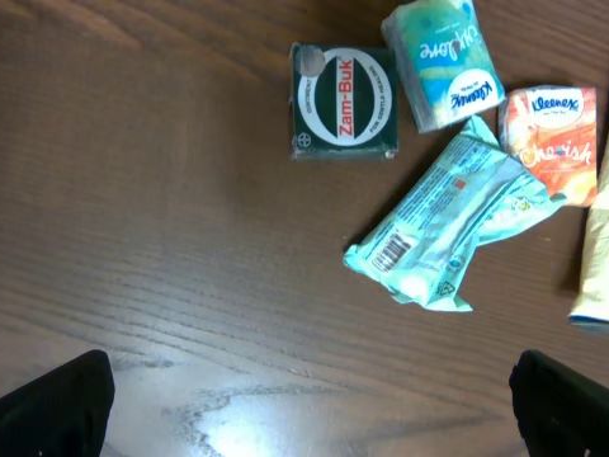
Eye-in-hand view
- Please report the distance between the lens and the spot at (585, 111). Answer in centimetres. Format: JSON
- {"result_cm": 25.1}
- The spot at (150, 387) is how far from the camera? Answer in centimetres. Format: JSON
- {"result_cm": 25.3}
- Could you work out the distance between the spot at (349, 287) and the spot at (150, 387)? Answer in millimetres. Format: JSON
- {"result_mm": 138}
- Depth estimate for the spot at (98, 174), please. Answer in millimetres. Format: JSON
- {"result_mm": 246}
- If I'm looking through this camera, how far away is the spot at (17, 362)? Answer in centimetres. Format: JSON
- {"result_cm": 24.3}
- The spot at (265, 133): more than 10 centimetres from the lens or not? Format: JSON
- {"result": true}
